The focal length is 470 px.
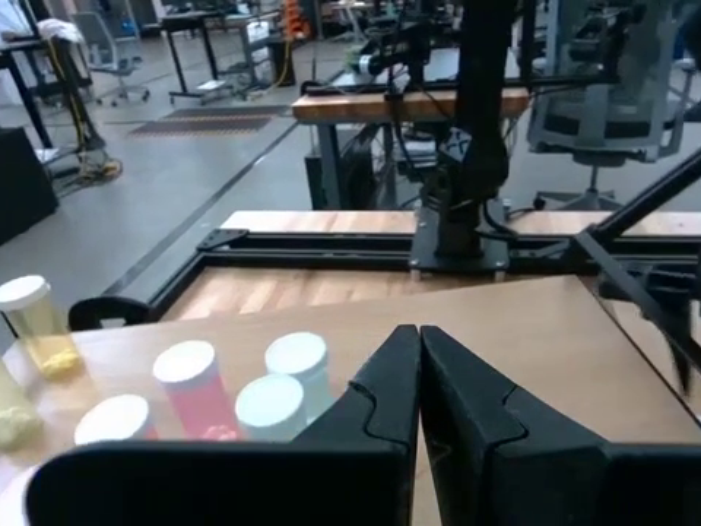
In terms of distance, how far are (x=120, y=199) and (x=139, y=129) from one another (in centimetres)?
198.8

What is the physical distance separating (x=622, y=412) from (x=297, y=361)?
0.16m

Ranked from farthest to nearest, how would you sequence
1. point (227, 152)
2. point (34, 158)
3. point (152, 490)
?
point (227, 152) > point (34, 158) > point (152, 490)

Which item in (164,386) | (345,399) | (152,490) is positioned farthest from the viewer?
(164,386)

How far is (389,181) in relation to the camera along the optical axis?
8.549ft

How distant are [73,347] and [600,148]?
6.476 ft

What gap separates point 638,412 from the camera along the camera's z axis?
0.732 ft

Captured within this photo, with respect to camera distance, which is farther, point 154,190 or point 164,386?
point 154,190

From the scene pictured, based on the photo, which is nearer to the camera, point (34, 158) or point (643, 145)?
point (643, 145)

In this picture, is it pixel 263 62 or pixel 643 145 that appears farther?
pixel 263 62

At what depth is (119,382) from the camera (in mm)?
292

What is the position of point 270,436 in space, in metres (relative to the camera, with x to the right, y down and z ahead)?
(-0.029, 0.063, 0.175)

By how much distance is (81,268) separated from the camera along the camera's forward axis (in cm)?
263.6

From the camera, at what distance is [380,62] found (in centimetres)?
145.5

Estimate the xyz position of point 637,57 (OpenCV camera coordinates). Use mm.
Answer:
(1010, -723, 1588)

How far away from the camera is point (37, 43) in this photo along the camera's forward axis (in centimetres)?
386.8

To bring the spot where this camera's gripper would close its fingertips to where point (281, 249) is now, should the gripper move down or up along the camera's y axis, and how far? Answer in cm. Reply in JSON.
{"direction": "up", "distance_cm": 4.0}

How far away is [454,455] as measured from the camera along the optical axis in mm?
73

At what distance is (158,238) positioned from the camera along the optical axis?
9.307ft

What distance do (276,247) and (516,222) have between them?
0.35m

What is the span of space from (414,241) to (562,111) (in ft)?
5.04

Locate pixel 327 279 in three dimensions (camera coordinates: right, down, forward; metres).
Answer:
(-0.029, 0.022, 0.636)

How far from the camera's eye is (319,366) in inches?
7.92

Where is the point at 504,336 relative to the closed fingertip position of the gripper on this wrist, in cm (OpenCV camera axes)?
(7.6, 2.5, 17.4)

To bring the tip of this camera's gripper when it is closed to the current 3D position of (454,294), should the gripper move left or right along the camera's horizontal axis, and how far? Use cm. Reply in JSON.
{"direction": "right", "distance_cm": 5.5}

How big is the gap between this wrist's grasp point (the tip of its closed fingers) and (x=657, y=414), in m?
0.18
